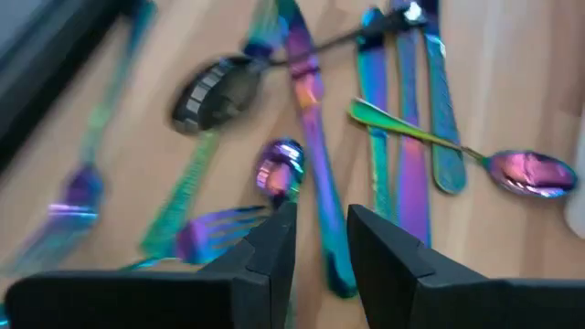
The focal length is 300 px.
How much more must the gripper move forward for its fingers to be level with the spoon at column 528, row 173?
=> 6.5 centimeters
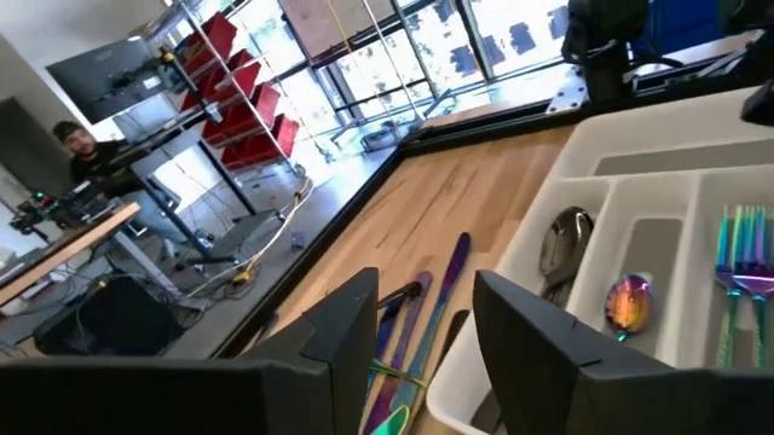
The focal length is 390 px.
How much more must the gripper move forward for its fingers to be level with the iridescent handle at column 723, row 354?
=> 9.6 centimeters
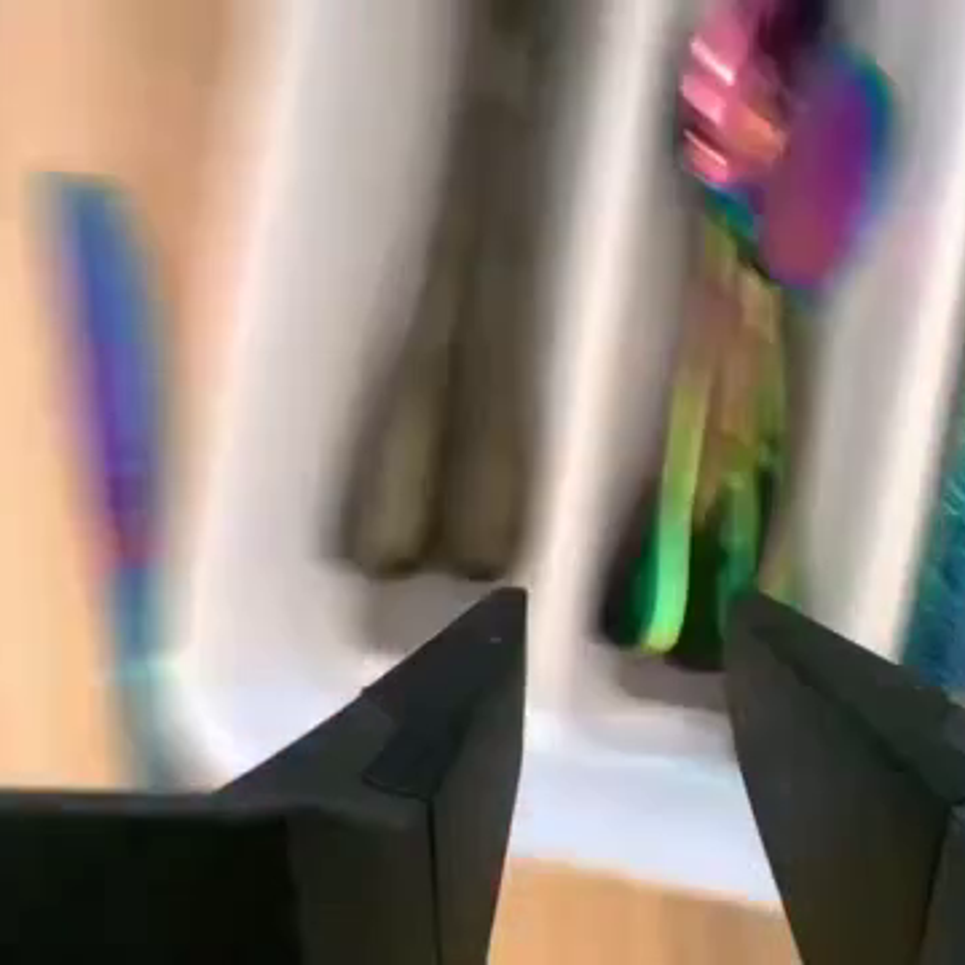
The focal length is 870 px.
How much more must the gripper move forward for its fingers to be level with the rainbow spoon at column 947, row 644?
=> 5.0 centimeters
